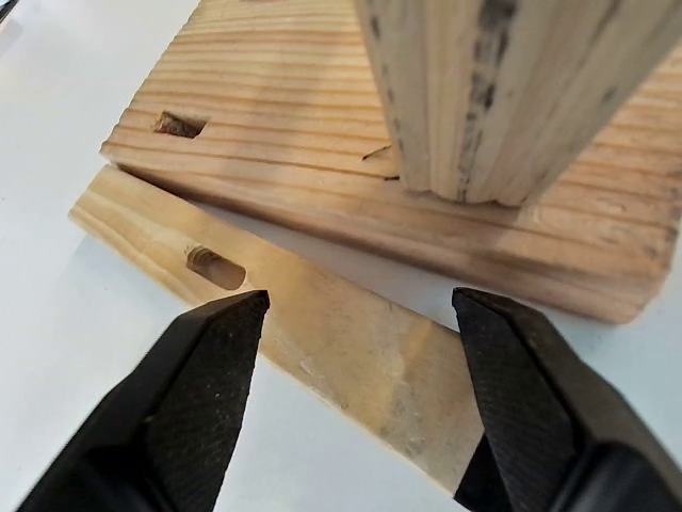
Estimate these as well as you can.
Tell me the distance from the camera to the surface at x=624, y=240. [metres]
0.079m
I want to know how far the surface at x=658, y=206 is from the camera. [metres]
0.078m
How far away from the viewer does the surface at x=483, y=433 sit in metres?
0.082m
Determine whether the surface at x=274, y=208 is located at a distance greater than 0.08m from the camera. (yes/no)
yes
